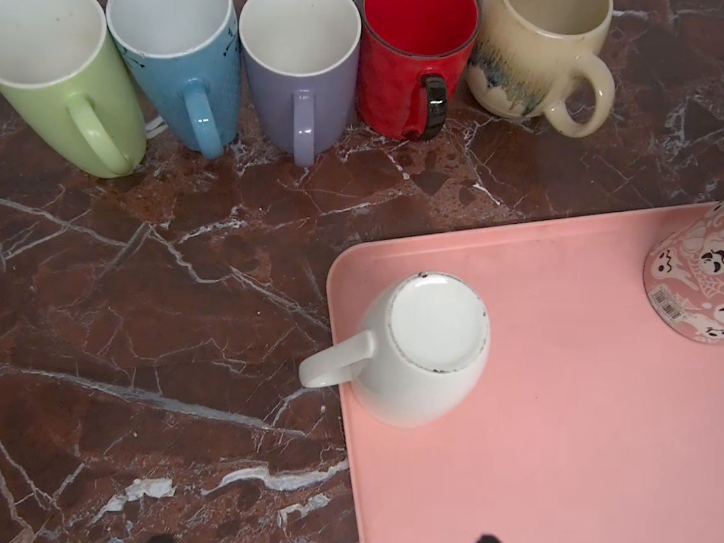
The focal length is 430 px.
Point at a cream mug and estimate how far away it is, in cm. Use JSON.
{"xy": [547, 3], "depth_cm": 35.2}
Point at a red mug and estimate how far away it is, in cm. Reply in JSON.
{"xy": [419, 6], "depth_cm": 34.3}
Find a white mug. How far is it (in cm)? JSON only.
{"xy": [411, 362], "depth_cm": 21.1}
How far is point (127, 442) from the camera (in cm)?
29.8
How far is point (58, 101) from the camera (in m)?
0.269
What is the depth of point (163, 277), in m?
0.335
